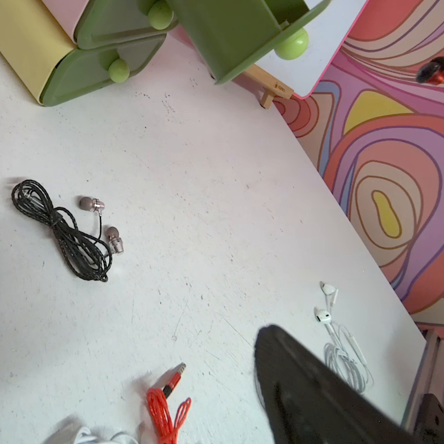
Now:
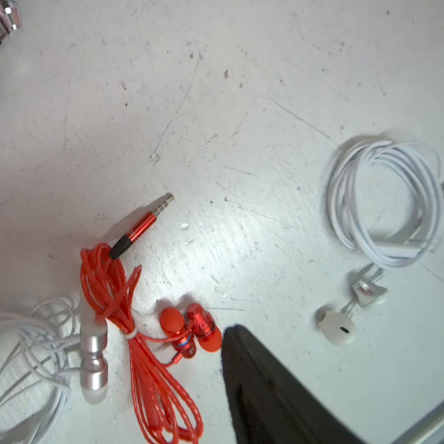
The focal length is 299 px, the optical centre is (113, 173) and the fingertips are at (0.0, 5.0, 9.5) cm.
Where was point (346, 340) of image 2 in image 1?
out of view
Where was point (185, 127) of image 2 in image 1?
[187, 322]
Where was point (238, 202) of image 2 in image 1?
[215, 376]
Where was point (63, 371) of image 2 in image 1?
out of view
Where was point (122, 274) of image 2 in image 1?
[167, 414]
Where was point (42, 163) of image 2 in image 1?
[120, 328]
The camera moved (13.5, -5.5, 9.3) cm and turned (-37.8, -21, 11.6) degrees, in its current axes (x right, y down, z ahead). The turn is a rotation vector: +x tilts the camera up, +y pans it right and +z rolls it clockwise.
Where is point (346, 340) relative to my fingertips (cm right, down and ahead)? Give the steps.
In image 1: out of view, so can't triangulate
Estimated depth ≈ 15.0 cm
Right of the camera ≈ 11.7 cm
Down from the camera ≈ 7.9 cm
From the fingertips = (right, down, depth) - fingertips = (11.7, 7.9, 15.0) - (0.0, 5.0, 9.5) = (11.7, 2.9, 5.5) cm
Would the fingertips close on that exact spot? no
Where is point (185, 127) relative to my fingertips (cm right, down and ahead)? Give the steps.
In image 1: (187, 322)
Lens distortion: small
Corrected for the turn = (187, 322) rotated by (37.8, 21, -11.6) degrees = (324, 87)
Shift in x = 324 - 185 = 139 px
Pixels from centre = 324 - 113 = 211 px
Depth = (focal length × move right - pixels from centre × move ahead) / shift = (299 × 13.5 - 211 × 9.3) / 139 = (4036.5 - 1962.3) / 139 = 2074.2 / 139 = 14.9 cm
Right of the camera ≈ 3.6 cm
Down from the camera ≈ -2.1 cm
From the fingertips = (right, down, depth) - fingertips = (3.6, -2.1, 14.9) - (0.0, 5.0, 9.5) = (3.6, -7.1, 5.4) cm
Would the fingertips close on that exact spot? no
